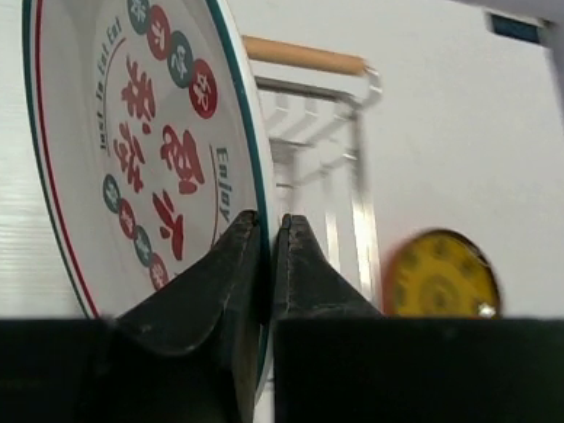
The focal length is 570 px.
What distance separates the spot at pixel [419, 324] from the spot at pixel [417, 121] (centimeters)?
64.4 centimeters
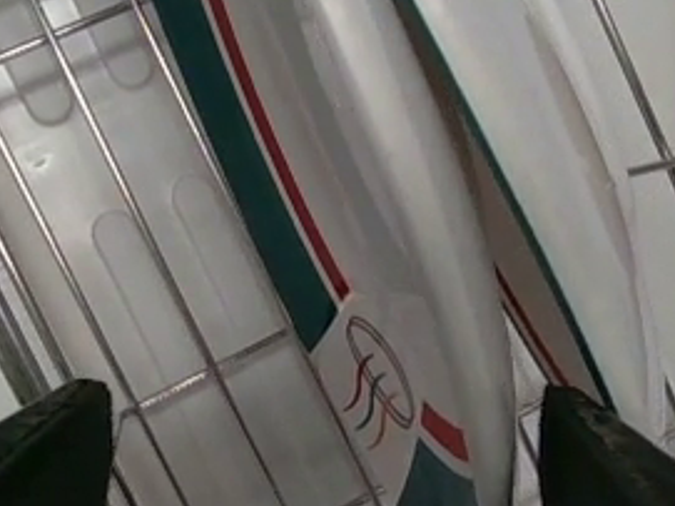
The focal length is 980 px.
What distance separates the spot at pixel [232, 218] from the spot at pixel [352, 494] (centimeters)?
10.3 centimeters
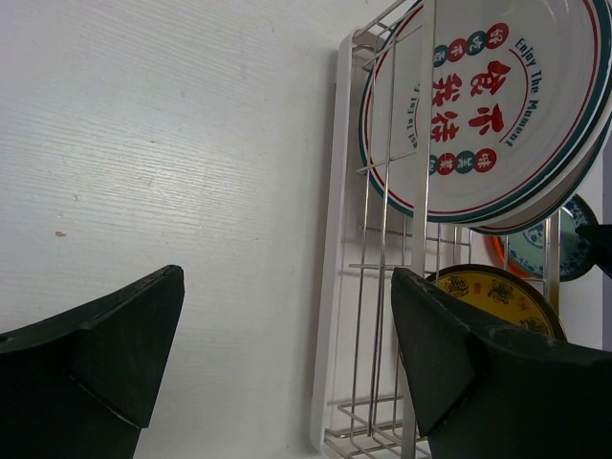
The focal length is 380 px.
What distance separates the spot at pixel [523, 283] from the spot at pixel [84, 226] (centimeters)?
37.3 centimeters
